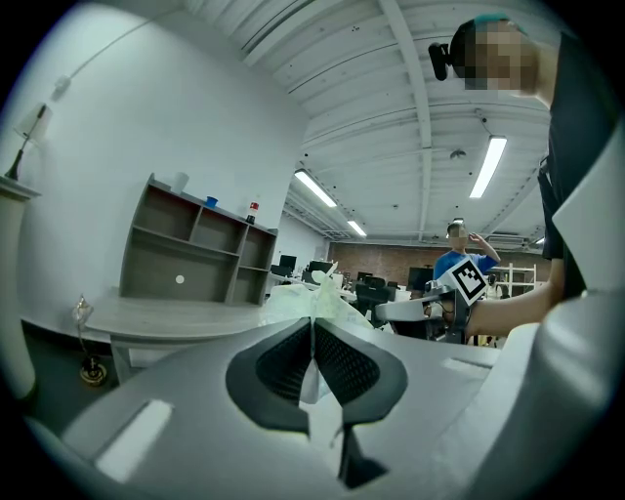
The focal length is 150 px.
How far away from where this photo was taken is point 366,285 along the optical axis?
2.064m

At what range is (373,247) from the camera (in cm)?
501.7

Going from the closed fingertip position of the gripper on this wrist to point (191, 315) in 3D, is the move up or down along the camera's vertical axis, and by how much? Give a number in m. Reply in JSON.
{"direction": "down", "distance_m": 0.270}

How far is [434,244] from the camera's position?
403.1 centimetres

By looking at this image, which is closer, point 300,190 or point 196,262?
point 196,262

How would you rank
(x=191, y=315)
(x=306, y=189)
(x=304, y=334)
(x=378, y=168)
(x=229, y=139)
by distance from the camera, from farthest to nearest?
1. (x=306, y=189)
2. (x=378, y=168)
3. (x=229, y=139)
4. (x=191, y=315)
5. (x=304, y=334)

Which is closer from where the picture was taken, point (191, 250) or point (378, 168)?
point (191, 250)

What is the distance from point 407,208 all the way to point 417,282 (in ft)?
7.977

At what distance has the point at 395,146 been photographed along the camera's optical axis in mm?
1700

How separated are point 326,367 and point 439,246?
570.6cm

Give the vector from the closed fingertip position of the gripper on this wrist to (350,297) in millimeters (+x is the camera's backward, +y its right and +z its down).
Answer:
(-2472, 691, 856)

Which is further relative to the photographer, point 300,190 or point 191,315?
point 300,190

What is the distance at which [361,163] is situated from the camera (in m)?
2.188

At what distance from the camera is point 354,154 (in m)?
2.090

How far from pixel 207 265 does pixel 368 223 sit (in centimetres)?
458.0

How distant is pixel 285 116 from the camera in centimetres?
123.3

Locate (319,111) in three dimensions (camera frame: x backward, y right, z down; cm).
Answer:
(-146.2, 9.8, -172.0)

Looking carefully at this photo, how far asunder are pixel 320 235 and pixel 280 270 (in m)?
2.155

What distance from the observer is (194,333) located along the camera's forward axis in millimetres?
423

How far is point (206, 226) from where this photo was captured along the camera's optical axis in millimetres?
809

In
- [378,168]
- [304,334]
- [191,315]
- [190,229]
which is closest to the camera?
[304,334]

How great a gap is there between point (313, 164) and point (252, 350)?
293.8 cm

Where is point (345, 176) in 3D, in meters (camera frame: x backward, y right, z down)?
(-2.670, 0.647, -1.402)

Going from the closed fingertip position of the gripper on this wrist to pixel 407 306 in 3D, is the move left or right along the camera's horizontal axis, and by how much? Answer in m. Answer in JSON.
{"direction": "right", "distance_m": 0.143}

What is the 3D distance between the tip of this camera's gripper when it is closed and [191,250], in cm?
96.8

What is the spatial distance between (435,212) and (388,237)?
185.6 cm

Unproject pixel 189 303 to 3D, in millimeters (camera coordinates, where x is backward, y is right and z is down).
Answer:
(-681, -708, 322)
